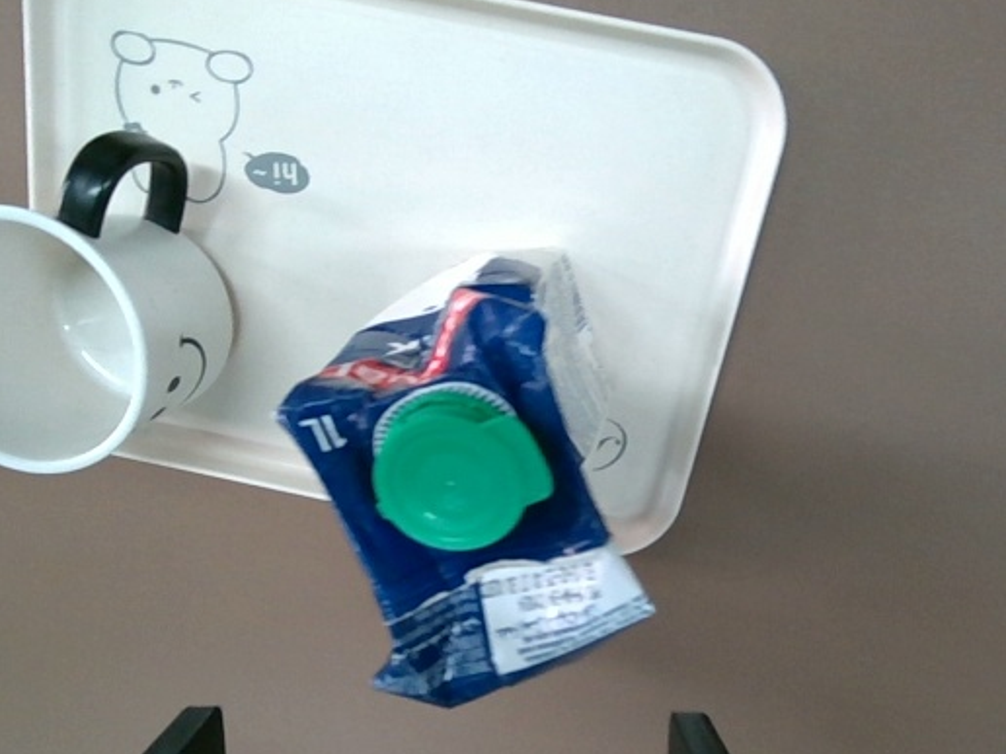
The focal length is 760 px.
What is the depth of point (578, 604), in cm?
15.6
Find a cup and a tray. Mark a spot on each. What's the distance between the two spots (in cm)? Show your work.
Cup: pixel (45, 336), depth ~ 33.2 cm
Tray: pixel (371, 133), depth ~ 31.4 cm
Gap across the image ~ 16.9 cm
Depth gap = 33.2 - 31.4 = 1.8 cm
Straight-line distance = sqrt(gap across the image**2 + depth gap**2) = sqrt(16.9**2 + 1.8**2) = 17.0 cm
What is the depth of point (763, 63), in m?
0.294
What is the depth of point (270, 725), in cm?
41.8
